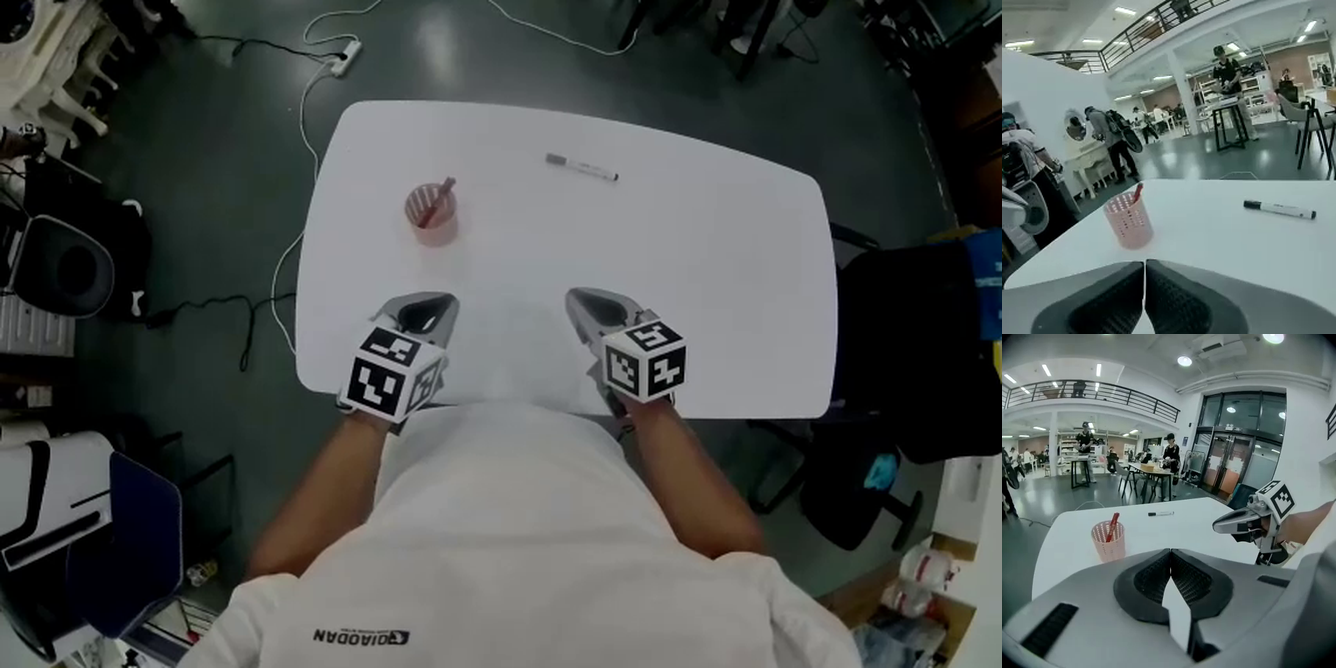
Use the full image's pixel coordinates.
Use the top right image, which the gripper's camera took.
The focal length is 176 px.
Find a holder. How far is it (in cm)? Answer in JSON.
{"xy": [1128, 220], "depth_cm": 35.6}
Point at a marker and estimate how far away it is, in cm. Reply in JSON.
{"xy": [1280, 210], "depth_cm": 30.5}
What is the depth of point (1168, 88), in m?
5.05
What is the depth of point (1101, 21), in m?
5.02
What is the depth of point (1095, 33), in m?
5.31
